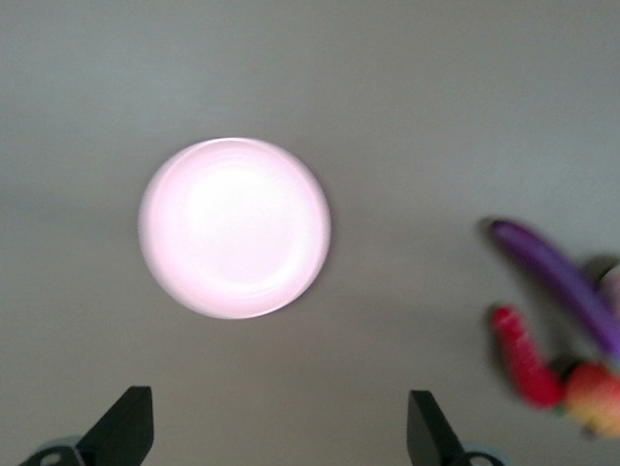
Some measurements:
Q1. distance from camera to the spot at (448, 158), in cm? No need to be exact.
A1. 48 cm

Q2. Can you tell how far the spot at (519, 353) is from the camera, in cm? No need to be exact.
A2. 48 cm

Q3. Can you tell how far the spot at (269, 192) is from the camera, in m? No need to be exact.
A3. 0.48 m

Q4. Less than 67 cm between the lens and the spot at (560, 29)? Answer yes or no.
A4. yes

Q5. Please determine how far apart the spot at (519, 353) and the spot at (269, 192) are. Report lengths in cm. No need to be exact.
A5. 34 cm

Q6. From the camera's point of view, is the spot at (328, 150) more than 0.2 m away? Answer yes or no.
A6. yes

